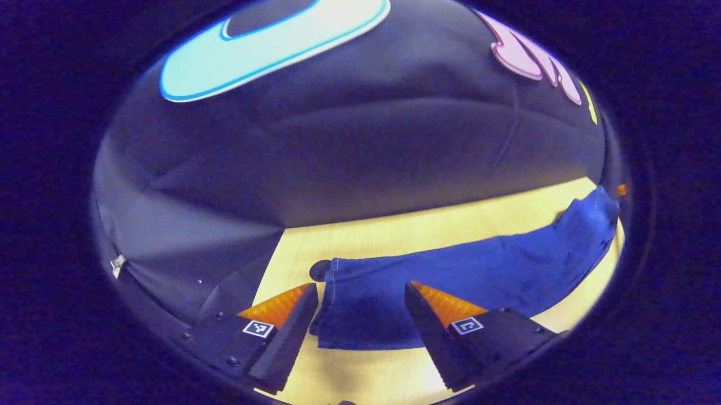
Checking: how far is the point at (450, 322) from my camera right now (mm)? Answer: 70 millimeters
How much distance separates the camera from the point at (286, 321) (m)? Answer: 0.077 meters
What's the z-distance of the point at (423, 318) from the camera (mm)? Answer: 91 millimeters
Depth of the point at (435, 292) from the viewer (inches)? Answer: 4.6 inches
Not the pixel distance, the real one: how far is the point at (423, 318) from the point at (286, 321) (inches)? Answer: 3.4 inches
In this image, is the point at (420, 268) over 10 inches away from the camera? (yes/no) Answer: no
